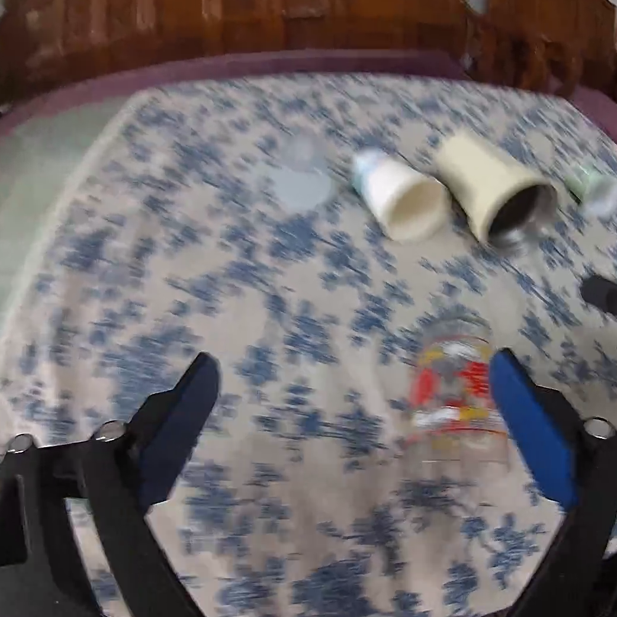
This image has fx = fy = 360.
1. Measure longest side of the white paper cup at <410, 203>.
0.105m.
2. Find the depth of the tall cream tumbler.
0.303m.
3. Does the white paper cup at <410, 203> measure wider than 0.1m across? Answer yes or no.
No.
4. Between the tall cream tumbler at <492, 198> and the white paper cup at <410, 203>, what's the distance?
0.077m.
